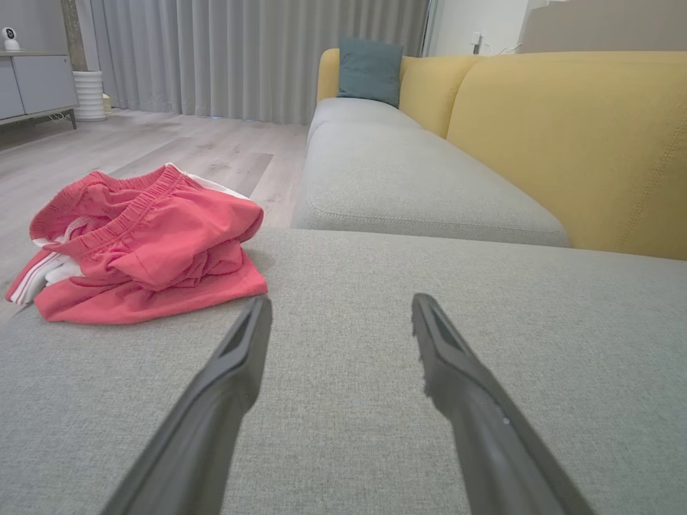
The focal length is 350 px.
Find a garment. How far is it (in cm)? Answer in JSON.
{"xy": [141, 246], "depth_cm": 30.2}
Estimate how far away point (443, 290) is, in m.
0.35
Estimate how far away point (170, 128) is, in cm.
283.3
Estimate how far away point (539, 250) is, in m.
0.48
